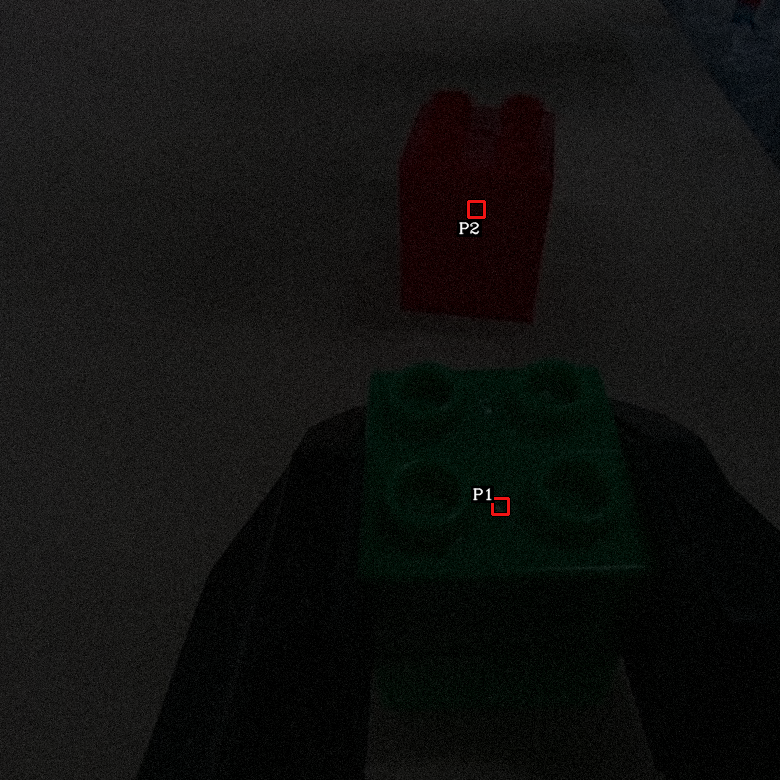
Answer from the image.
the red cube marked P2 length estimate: 0.05 metres
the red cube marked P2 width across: 0.03 metres
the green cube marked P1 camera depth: 0.07 metres
